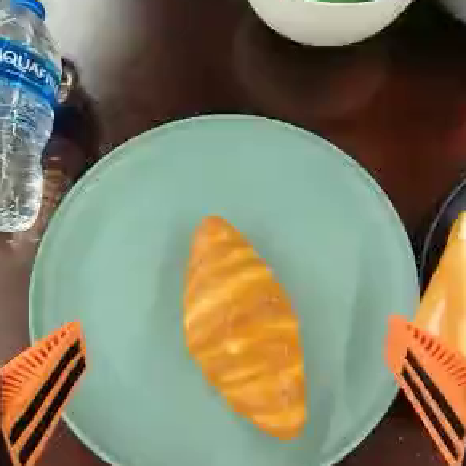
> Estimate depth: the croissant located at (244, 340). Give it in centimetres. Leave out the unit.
21.3
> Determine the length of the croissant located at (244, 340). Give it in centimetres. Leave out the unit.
12.4
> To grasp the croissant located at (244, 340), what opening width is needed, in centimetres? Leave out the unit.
6.5
